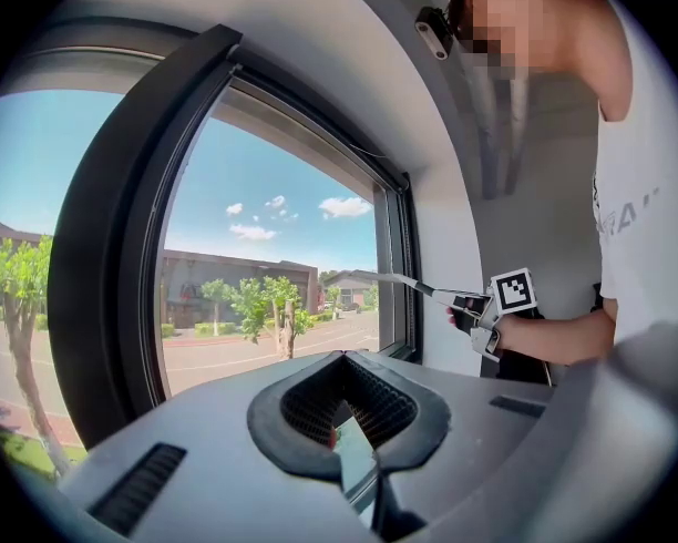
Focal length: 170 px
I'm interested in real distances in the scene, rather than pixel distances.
The vector from the spot at pixel column 389, row 224 to the spot at pixel column 347, row 157 has a length of 37.3cm.
In this photo, of the spot at pixel column 410, row 366 and the spot at pixel column 189, row 241, the one closer to the camera is the spot at pixel column 410, row 366.
Relative to the camera, the spot at pixel column 368, row 239 sits at a depth of 71.0cm.
